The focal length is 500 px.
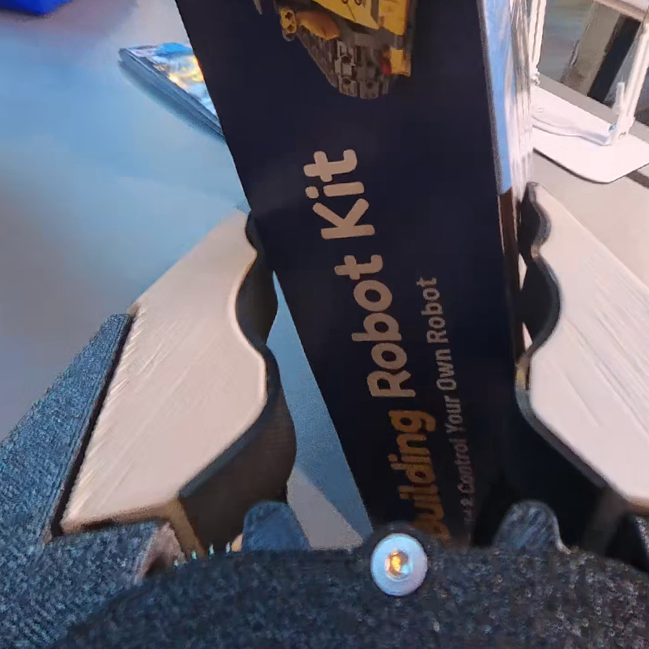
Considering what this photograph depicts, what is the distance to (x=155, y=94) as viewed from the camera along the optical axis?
0.432 m

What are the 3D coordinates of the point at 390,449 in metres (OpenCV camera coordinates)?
(0.020, 0.034, 0.149)

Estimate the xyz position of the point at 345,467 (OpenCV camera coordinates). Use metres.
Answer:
(0.011, 0.059, 0.230)

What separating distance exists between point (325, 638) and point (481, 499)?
108 mm

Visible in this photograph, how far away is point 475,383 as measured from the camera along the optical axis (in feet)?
0.408

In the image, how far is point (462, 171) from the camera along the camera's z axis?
9.3cm

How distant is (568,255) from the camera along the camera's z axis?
0.318ft

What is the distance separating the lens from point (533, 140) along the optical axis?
0.469 metres

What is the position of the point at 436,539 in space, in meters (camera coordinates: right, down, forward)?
(0.037, 0.066, 0.168)

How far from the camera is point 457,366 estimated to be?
0.123 metres

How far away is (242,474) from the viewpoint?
7.4cm

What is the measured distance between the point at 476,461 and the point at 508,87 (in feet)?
0.320

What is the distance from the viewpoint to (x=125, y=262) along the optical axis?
296 millimetres

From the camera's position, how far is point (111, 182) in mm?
343
